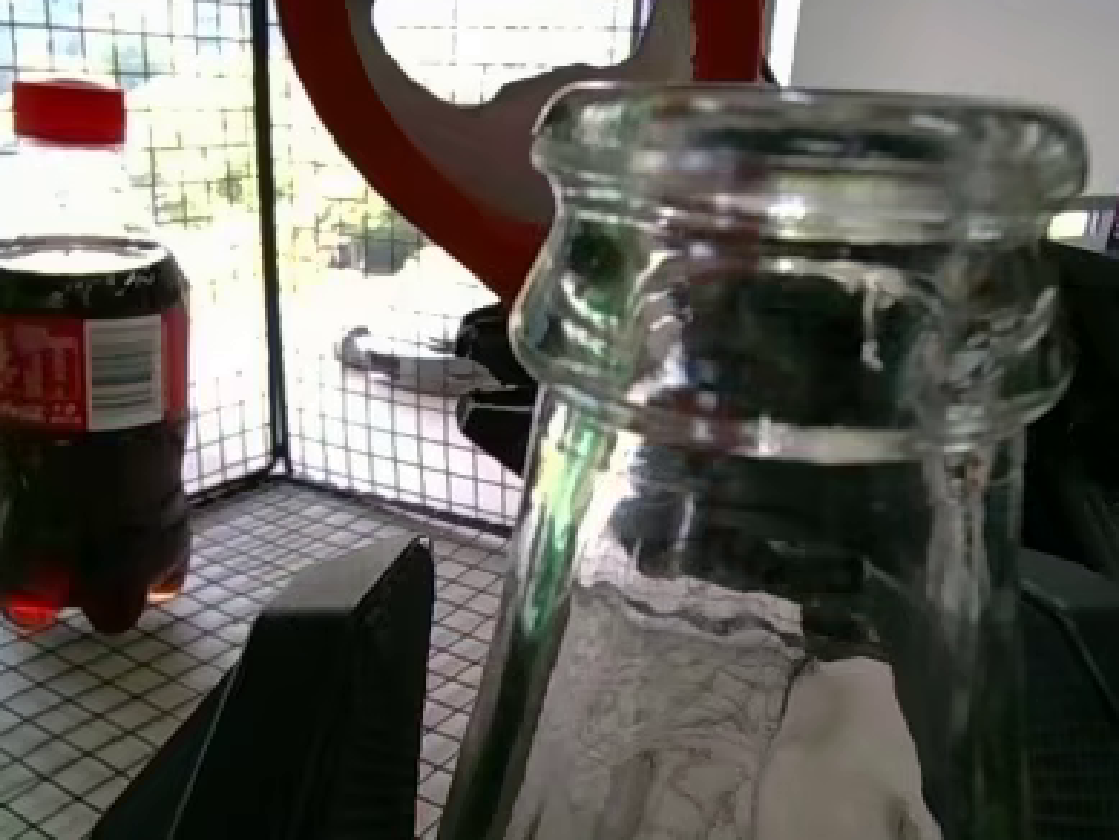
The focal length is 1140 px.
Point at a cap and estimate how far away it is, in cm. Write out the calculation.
Position in the image: (73, 110)
Opposite edges: (15, 112), (122, 112)
Apparent size = 122 - 15 = 107 px
Real size: about 2.8 cm
Depth = focal length * real size / apparent size = 1140 * 2.8 / 107 = 29.8 cm
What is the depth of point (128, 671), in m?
0.34
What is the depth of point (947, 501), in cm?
7.0
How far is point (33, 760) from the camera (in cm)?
28.9
